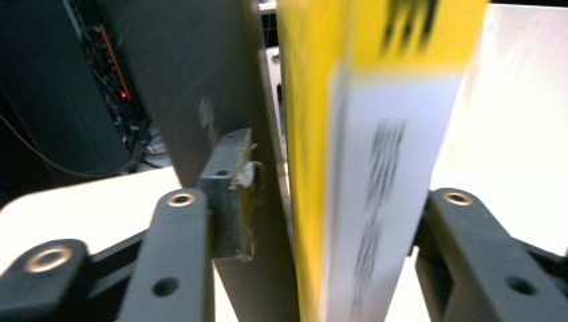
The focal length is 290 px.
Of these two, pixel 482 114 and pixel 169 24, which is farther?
pixel 482 114

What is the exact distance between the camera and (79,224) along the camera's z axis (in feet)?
1.029

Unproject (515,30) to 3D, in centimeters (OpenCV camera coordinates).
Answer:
(18.5, -10.5, 23.1)

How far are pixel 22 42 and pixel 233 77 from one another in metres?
1.629

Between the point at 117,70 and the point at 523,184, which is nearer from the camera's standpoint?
the point at 523,184

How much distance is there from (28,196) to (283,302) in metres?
0.386

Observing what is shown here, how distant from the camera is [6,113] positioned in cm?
123.6

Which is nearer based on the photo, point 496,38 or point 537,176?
point 496,38

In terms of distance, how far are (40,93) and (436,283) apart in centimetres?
165.0

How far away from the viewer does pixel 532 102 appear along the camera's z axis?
22.7cm

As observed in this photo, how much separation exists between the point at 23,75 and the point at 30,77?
25 millimetres

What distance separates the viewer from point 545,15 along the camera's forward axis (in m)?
0.208

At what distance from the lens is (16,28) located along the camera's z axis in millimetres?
1201

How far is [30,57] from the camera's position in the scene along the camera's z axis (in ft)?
4.050

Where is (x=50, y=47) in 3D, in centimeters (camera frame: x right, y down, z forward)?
(-102.1, -49.6, 125.9)

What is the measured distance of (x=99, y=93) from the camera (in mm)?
1353

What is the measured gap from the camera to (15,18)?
1.190 m

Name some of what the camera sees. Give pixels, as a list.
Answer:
- yellow book (374, 154)
